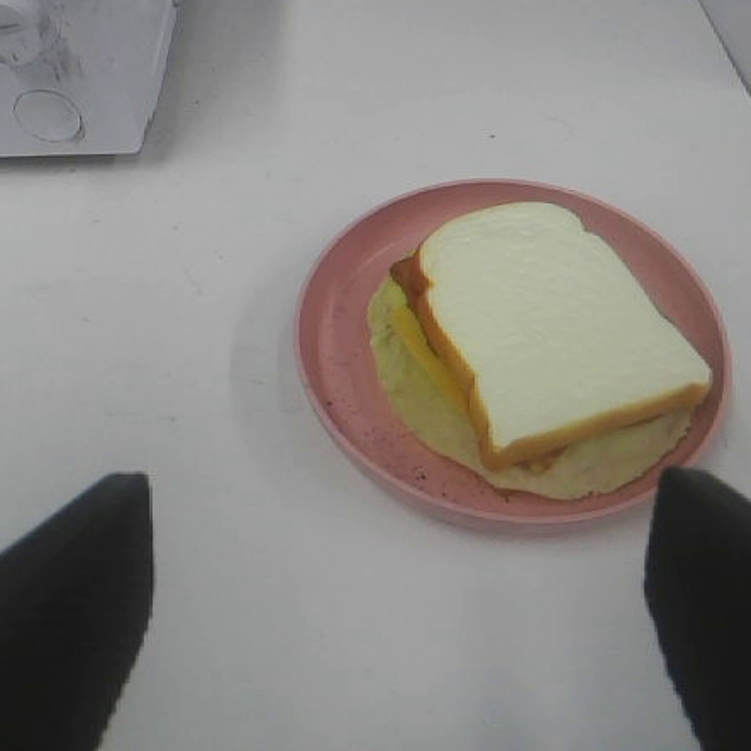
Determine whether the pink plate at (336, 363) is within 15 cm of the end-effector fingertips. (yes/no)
No
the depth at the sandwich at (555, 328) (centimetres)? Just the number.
38.5
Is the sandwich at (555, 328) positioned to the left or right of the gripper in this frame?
right
